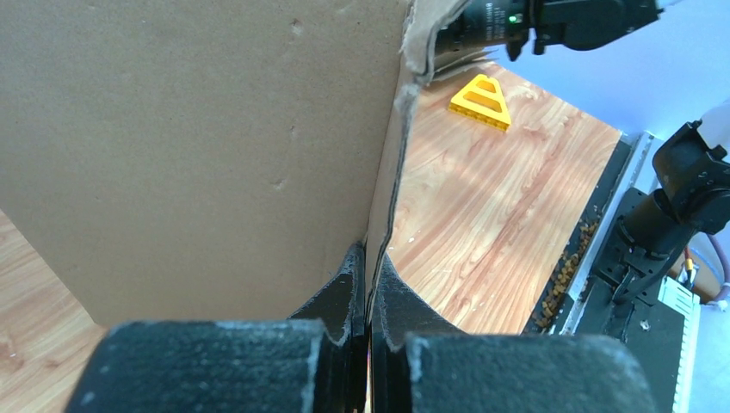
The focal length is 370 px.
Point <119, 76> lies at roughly 12.2cm from the camera.
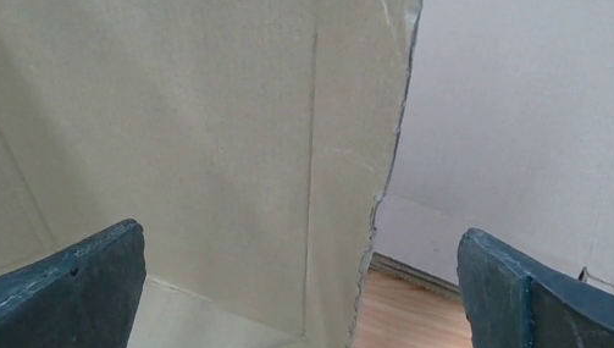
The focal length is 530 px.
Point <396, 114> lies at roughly 13.7cm from the camera.
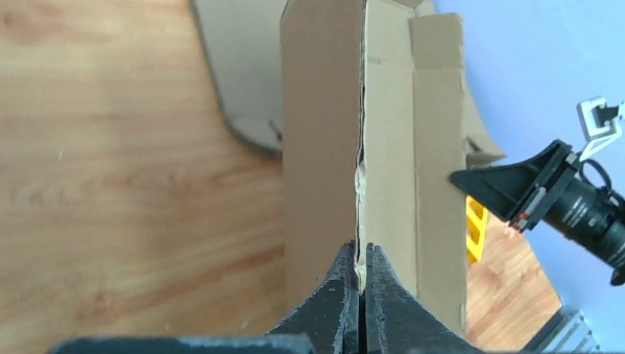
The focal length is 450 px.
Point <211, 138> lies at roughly 50.9cm from the camera.
